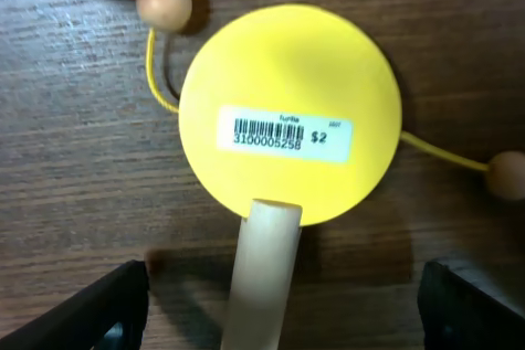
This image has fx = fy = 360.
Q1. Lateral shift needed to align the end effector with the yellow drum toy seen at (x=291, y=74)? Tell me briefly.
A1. 0.2 centimetres to the right.

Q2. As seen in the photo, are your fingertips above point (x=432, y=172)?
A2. No.

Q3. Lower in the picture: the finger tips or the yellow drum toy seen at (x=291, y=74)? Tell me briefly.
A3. In the picture, the finger tips appear lower than the yellow drum toy seen at (x=291, y=74).

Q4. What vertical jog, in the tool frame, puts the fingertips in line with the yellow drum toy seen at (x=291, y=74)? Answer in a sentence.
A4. Move 5.3 centimetres up.

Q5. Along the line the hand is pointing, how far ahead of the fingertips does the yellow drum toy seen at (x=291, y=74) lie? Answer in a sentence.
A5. That'd be 0.8 centimetres.

